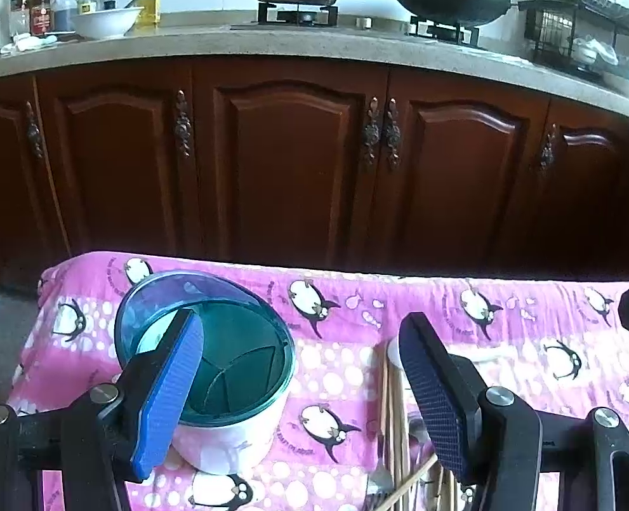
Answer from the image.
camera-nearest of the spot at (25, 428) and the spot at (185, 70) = spot at (25, 428)
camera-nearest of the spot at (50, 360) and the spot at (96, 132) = spot at (50, 360)
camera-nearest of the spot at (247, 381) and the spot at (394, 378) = spot at (247, 381)
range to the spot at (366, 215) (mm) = 901
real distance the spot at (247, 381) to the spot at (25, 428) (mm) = 203
